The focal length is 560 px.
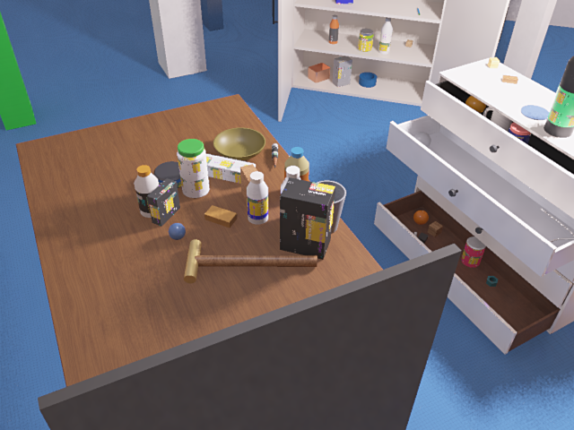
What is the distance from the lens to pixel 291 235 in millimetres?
1251

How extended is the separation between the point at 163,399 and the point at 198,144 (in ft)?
2.220

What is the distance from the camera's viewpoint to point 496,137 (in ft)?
6.075

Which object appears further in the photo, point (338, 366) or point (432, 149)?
point (432, 149)

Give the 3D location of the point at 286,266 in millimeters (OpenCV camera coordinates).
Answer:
(-1, 115, 1244)

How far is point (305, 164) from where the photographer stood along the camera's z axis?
1.370 meters

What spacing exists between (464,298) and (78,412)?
1.577 meters

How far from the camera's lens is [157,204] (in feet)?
4.272

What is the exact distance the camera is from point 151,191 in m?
1.323

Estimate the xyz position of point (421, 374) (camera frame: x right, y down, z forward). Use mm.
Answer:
(297, 352, 1236)

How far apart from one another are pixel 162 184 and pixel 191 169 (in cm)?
7.9

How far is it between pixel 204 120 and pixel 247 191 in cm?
49.2

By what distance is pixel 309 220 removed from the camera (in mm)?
1206

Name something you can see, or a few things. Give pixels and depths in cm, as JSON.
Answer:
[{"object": "bottle", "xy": [257, 199], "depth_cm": 130.6}, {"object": "jar", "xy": [193, 167], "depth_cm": 136.0}, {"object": "box", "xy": [306, 217], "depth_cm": 120.2}, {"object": "block", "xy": [221, 216], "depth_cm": 135.0}]

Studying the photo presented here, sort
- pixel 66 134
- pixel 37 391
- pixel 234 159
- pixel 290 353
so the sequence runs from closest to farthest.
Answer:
1. pixel 290 353
2. pixel 234 159
3. pixel 66 134
4. pixel 37 391

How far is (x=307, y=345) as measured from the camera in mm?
950

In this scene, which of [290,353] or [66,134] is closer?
[290,353]

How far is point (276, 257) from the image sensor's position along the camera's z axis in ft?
4.071
